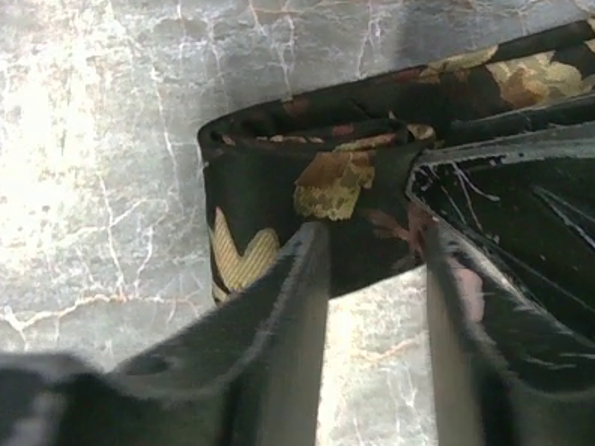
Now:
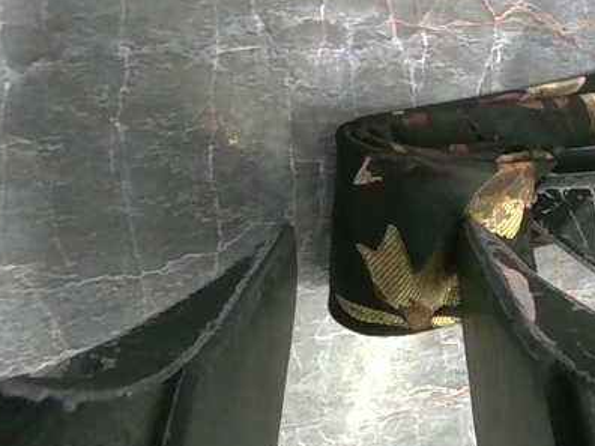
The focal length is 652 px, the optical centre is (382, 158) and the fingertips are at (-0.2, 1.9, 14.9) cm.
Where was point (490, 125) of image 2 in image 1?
[383, 103]
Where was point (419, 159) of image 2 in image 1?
[269, 148]
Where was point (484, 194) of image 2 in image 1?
[306, 184]
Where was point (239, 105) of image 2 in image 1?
[111, 100]
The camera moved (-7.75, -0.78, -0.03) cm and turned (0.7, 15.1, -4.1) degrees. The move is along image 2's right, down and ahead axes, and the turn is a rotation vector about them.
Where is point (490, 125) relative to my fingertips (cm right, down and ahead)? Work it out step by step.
In image 1: (383, 103)
Lens distortion: small
Without the rotation = (383, 103) rotated by (-0.7, -15.1, 4.1) degrees = (211, 103)
Parallax in x = 211 - 490 = -279 px
Pixels from centre = 211 - 382 = -171 px
Depth = (focal length × move right - pixels from centre × move ahead) / parallax = (652 × (-7.75) - (-171) × (-0.03)) / (-279) = (-5053 - 5.13) / (-279) = -5058.13 / (-279) = 18.1 cm
Right of the camera = (x - centre x) × depth / focal length = (490 - 382) × 18.1 / 652 = 3.0 cm
Down from the camera = (y - centre y) × depth / focal length = (125 - 158) × 18.1 / 652 = -0.9 cm
Offset = (right, down, depth) - fingertips = (3.0, -0.9, 18.1) - (-0.2, 1.9, 14.9) = (3.2, -2.8, 3.2) cm
Between the fingers? no
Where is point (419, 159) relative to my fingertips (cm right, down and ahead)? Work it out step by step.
In image 1: (269, 148)
Lens distortion: small
Without the rotation = (269, 148) rotated by (-0.7, -15.1, 4.1) degrees = (80, 140)
Parallax in x = 80 - 419 = -339 px
Pixels from centre = 80 - 382 = -302 px
Depth = (focal length × move right - pixels from centre × move ahead) / parallax = (652 × (-7.75) - (-302) × (-0.03)) / (-339) = (-5053 - 9.06) / (-339) = -5062.06 / (-339) = 14.9 cm
Right of the camera = (x - centre x) × depth / focal length = (419 - 382) × 14.9 / 652 = 0.8 cm
Down from the camera = (y - centre y) × depth / focal length = (159 - 158) × 14.9 / 652 = 0.0 cm
Offset = (right, down, depth) - fingertips = (0.8, 0.0, 14.9) - (-0.2, 1.9, 14.9) = (1.0, -1.9, 0.0) cm
Between the fingers? maybe
